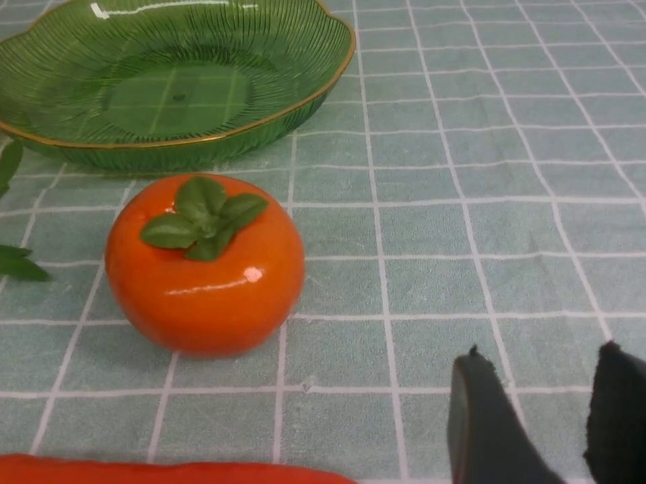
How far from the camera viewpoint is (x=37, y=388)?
0.27 meters

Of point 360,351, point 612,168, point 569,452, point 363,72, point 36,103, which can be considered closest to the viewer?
point 569,452

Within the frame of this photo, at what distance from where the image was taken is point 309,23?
1.525 ft

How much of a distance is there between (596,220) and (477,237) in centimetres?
6.6

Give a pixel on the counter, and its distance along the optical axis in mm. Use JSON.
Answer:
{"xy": [499, 201], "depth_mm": 348}

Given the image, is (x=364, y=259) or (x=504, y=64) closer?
(x=364, y=259)

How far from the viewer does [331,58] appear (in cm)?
42.7

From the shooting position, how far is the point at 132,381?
0.27m

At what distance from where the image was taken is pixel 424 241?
32.6 centimetres

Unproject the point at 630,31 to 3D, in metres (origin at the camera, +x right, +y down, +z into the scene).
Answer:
(0.247, -0.169, 0.504)

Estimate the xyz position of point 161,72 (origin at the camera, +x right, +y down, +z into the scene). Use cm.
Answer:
(-12.6, -13.2, 47.7)

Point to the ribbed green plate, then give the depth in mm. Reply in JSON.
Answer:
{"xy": [61, 67], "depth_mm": 451}

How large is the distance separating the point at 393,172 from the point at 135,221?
171 millimetres

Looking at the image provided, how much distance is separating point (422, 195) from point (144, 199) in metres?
0.16

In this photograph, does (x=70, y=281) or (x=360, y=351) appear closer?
(x=360, y=351)

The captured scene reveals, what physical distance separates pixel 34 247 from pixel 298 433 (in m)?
0.19

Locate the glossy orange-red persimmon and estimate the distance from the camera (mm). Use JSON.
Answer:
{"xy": [202, 282], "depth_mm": 236}

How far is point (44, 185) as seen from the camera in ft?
1.23

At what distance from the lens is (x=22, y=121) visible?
39.6 centimetres

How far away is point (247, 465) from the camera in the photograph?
0.22 m
